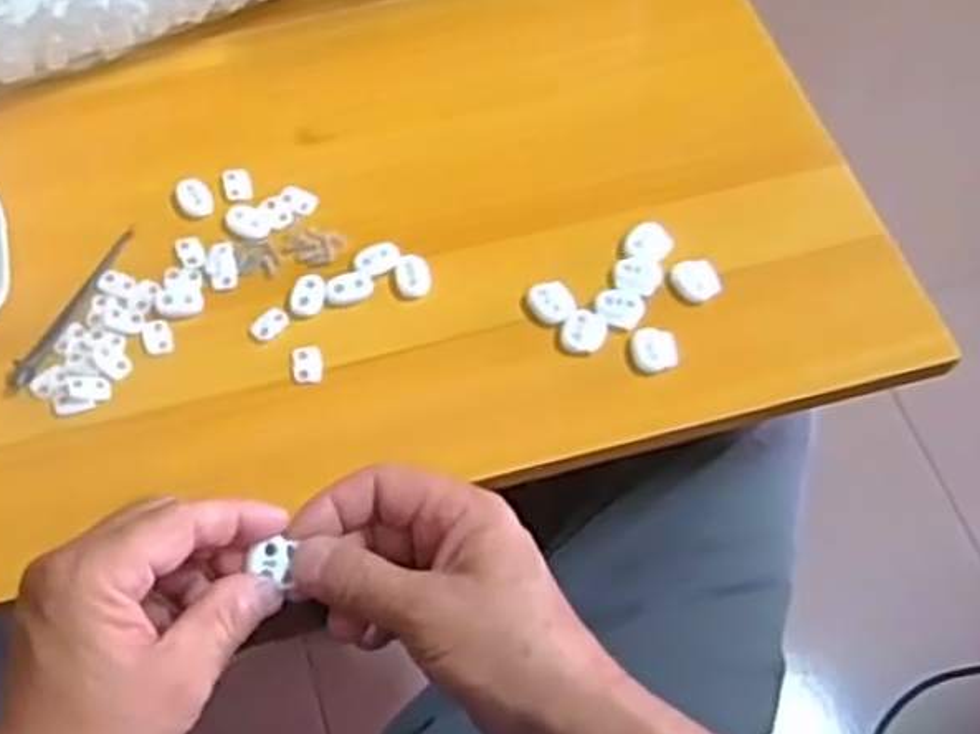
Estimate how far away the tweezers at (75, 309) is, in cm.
56.3
